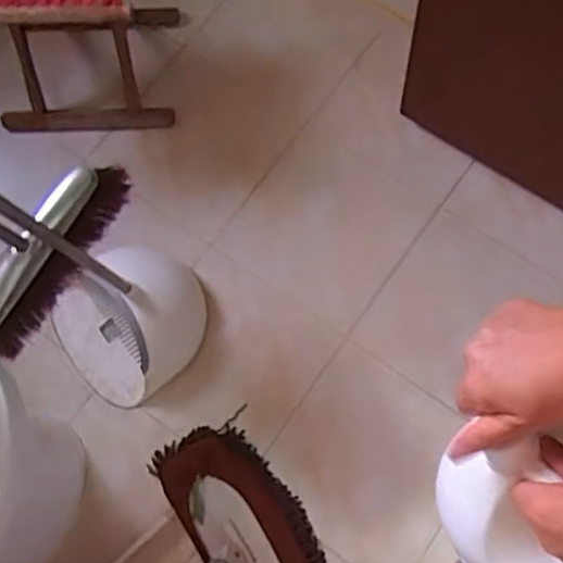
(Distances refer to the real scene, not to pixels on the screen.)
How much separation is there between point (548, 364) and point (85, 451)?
890 mm

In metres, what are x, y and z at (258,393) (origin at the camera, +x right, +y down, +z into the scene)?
(-0.039, 0.192, 1.166)

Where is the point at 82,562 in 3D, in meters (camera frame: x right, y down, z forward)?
(-0.339, 0.479, 1.172)

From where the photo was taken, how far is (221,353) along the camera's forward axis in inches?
46.14

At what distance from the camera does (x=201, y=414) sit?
3.777ft

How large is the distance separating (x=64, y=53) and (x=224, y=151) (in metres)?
0.350

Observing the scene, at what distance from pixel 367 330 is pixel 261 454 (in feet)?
0.919

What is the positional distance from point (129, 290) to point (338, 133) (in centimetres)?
49.3

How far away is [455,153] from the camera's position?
4.209 ft

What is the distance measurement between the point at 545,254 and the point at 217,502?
70.6 centimetres

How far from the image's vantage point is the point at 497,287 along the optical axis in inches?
47.16

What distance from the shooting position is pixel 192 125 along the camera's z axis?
4.529 feet

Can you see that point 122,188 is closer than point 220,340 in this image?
Yes

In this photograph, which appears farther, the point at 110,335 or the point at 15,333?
the point at 110,335

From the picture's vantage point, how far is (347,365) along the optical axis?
1180 mm

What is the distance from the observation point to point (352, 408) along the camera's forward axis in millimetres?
1162

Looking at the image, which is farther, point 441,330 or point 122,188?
point 441,330

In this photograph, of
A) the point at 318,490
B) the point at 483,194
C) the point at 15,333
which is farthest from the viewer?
the point at 483,194

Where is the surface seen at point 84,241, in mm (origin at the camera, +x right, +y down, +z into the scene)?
(-275, -55, 986)

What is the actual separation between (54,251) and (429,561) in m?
0.729

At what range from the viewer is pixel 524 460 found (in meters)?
0.466

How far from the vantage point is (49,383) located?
1158mm

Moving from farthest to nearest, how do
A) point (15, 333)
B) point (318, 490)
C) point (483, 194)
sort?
point (483, 194)
point (318, 490)
point (15, 333)
